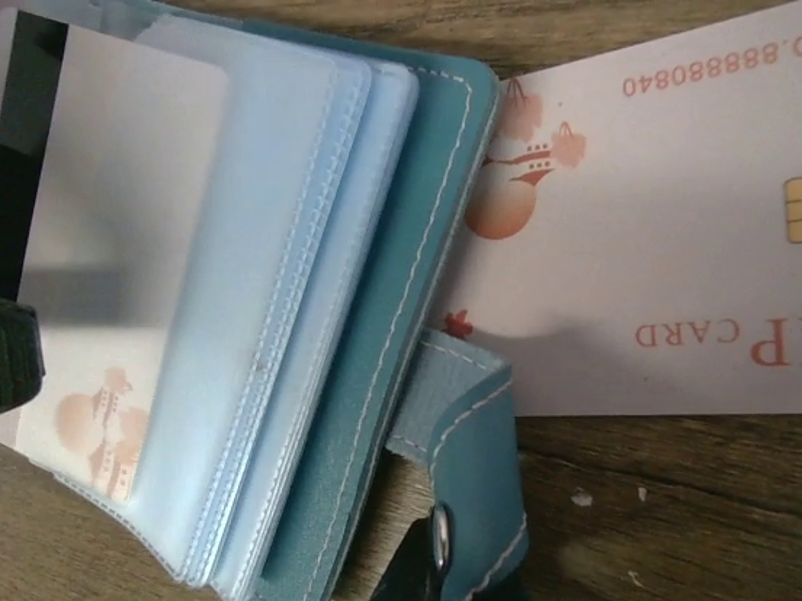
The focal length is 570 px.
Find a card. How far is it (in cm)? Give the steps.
Location: (685, 243)
Endpoints: (669, 38), (669, 413)
Size in pixels = 413 - 38 = 375 px
Real size ≈ 5.4 cm
Depth = focal length * real size / size in pixels = 570 * 5.4 / 375 = 8.2 cm
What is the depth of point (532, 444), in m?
0.093
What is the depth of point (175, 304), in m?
0.104
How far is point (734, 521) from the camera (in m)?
0.080
